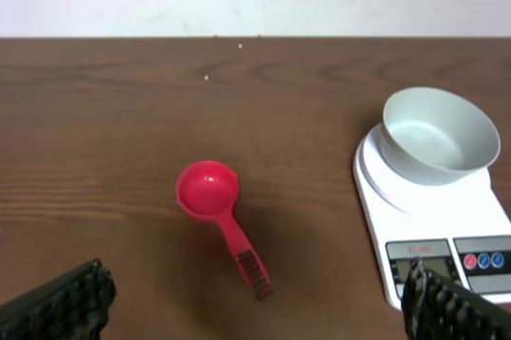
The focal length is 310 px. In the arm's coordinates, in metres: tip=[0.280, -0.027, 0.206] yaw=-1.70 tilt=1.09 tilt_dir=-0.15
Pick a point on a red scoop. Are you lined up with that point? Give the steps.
Red scoop: pixel (207, 185)
Where the gripper would land, going straight down: below the picture
Offset right in the picture: about -0.051 m
Offset up in the picture: about 0.169 m
Picture right, in the arm's axes = (cos(yaw), sin(yaw)) = (cos(-1.70), sin(-1.70)) = (-0.129, -0.992)
Picture up, in the arm's axes = (-sin(yaw), cos(yaw)) = (0.992, -0.129)
Move = offset right * picture right + offset up * picture up = -0.051 * (-0.129, -0.992) + 0.169 * (0.992, -0.129) = (0.174, 0.029) m
New position = tip + move = (0.280, -0.027) + (0.174, 0.029) = (0.454, 0.002) m
Distance to move = sqrt(0.174^2 + 0.029^2) = 0.176 m
Lined up (within 0.02 m)? 0.176 >= 0.02, so no
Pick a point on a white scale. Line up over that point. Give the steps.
White scale: pixel (442, 224)
Where the gripper would land, going straight down: below the picture
Offset right in the picture: about 0.200 m
Offset up in the picture: about 0.122 m
Picture right, in the arm's axes = (cos(yaw), sin(yaw)) = (cos(-1.70), sin(-1.70)) = (-0.129, -0.992)
Picture up, in the arm's axes = (-sin(yaw), cos(yaw)) = (0.992, -0.129)
Move = offset right * picture right + offset up * picture up = 0.200 * (-0.129, -0.992) + 0.122 * (0.992, -0.129) = (0.095, -0.214) m
New position = tip + move = (0.280, -0.027) + (0.095, -0.214) = (0.375, -0.241) m
Distance to move = sqrt(0.095^2 + (-0.214)^2) = 0.234 m
Lined up before the move (within 0.02 m)? 0.234 >= 0.02, so no
